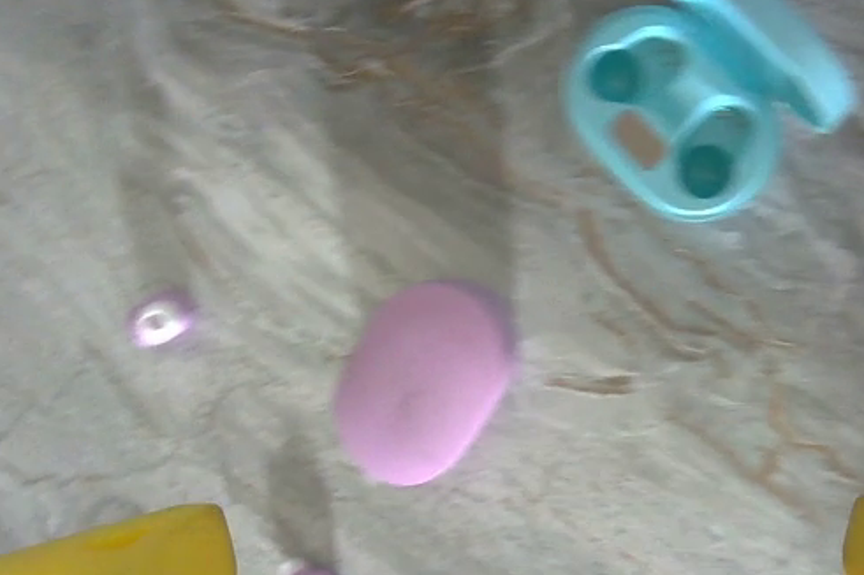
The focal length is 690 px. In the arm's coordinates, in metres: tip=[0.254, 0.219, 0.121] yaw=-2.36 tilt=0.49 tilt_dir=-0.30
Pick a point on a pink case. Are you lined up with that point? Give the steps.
Pink case: pixel (421, 382)
Spot straight below the gripper: (627, 390)
Error right in the picture ≈ -0.051 m
Error up in the picture ≈ 0.005 m
Picture right, in the arm's axes = (cos(yaw), sin(yaw)) = (cos(-2.36), sin(-2.36)) = (-0.710, -0.704)
Picture up, in the arm's axes = (-sin(yaw), cos(yaw)) = (0.704, -0.710)
Move = error right × picture right + error up × picture up = -0.051 × (-0.710, -0.704) + 0.005 × (0.704, -0.710) = (0.040, 0.032) m
Goal = tip + move = (0.254, 0.219) + (0.040, 0.032) = (0.294, 0.251) m
Distance to move = √(0.040² + 0.032²) = 0.051 m
Lined up (within 0.02 m)? 0.051 ≥ 0.02, so no
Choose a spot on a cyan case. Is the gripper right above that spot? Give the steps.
Cyan case: pixel (680, 115)
Spot straight below the gripper: (627, 390)
Error right in the picture ≈ 0.017 m
Error up in the picture ≈ 0.073 m
Picture right, in the arm's axes = (cos(yaw), sin(yaw)) = (cos(-2.36), sin(-2.36)) = (-0.710, -0.704)
Picture up, in the arm's axes = (-sin(yaw), cos(yaw)) = (0.704, -0.710)
Move = error right × picture right + error up × picture up = 0.017 × (-0.710, -0.704) + 0.073 × (0.704, -0.710) = (0.039, -0.064) m
Goal = tip + move = (0.254, 0.219) + (0.039, -0.064) = (0.293, 0.155) m
Distance to move = √(0.039² + (-0.064)²) = 0.075 m
Lined up (within 0.02 m)? 0.075 ≥ 0.02, so no
